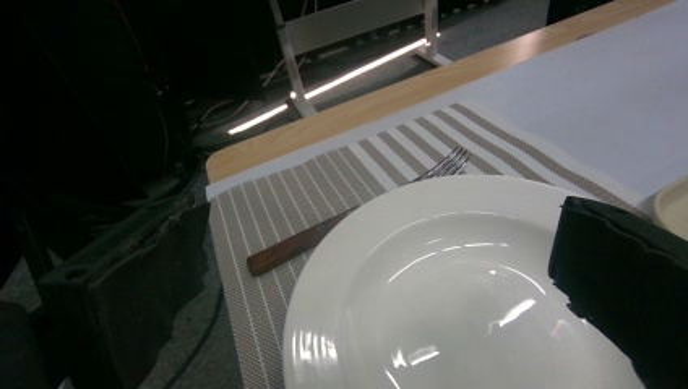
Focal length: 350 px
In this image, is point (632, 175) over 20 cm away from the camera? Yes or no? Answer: Yes
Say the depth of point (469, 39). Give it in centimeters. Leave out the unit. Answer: 194.5
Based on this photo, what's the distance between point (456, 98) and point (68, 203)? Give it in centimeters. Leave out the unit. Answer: 115.9
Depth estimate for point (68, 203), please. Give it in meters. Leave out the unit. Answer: 1.046
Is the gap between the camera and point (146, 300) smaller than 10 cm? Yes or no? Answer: Yes
